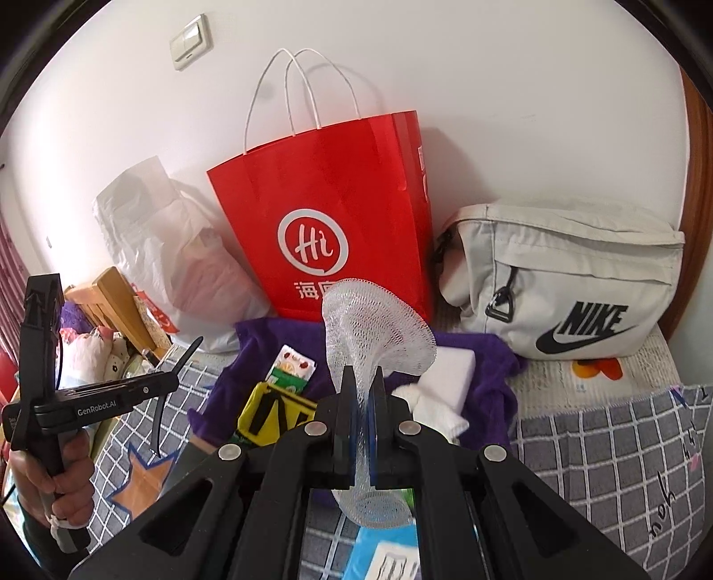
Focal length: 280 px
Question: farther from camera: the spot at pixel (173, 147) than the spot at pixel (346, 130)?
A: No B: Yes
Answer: B: Yes

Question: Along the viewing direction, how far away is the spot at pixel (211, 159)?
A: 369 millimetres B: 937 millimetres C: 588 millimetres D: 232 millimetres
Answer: A: 369 millimetres

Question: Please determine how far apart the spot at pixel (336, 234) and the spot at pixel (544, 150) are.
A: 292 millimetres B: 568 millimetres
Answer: A: 292 millimetres

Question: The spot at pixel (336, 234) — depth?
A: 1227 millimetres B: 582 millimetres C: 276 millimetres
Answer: C: 276 millimetres

